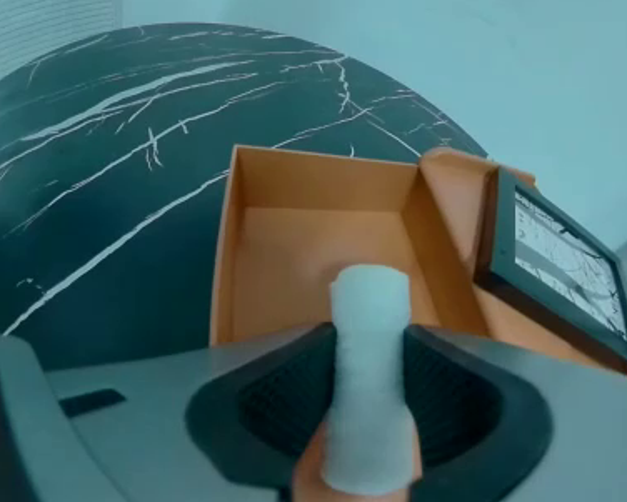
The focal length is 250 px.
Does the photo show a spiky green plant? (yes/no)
no
Where in the image can you see an orange box?
289,257
Where along the depth axis is the point at 526,79, counting from the camera?
around 27.5 cm
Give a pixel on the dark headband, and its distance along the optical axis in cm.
No dark headband in view, so I can't say.
Find the white roll and give the pixel.
367,341
